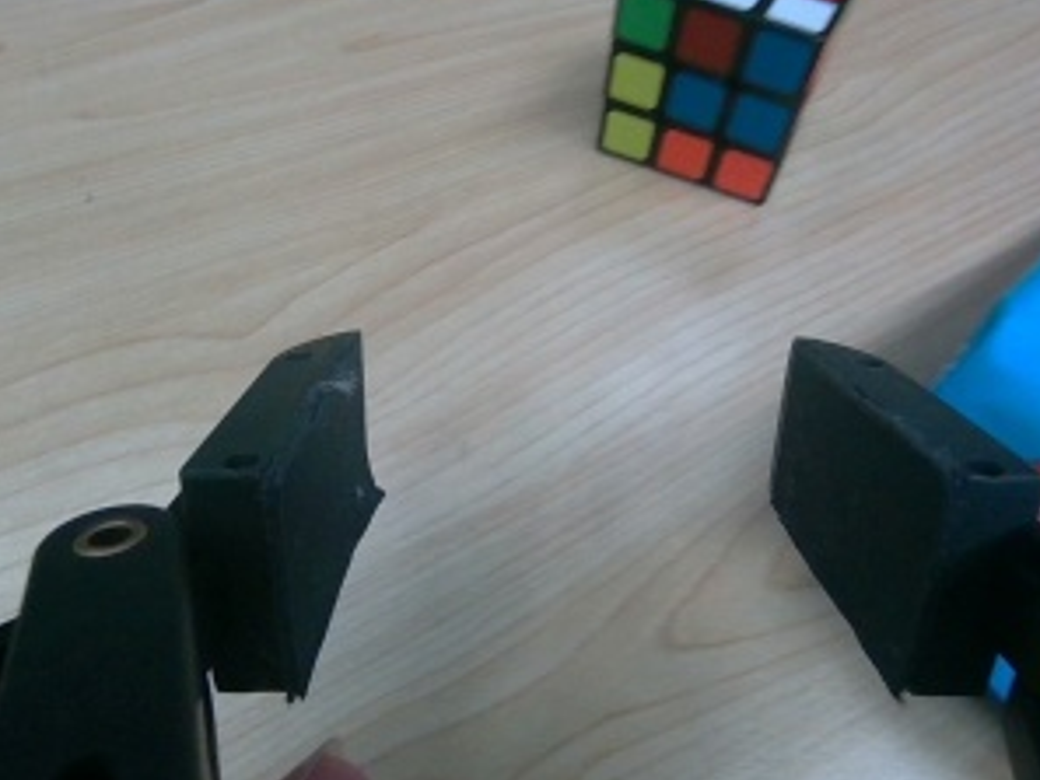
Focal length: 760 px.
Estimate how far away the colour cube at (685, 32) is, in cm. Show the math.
Physical size: about 5.5 cm
Opposite edges: (616, 8), (811, 76)
Size in the image = sqrt((811 - 616)^2 + (76 - 8)^2) = 207 px
Distance from the camera = focal length * physical size / size in the image = 760 * 5.5 / 207 = 20.2 cm
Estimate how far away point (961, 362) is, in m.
0.137
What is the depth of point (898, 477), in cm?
7.7
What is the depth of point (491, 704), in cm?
15.1
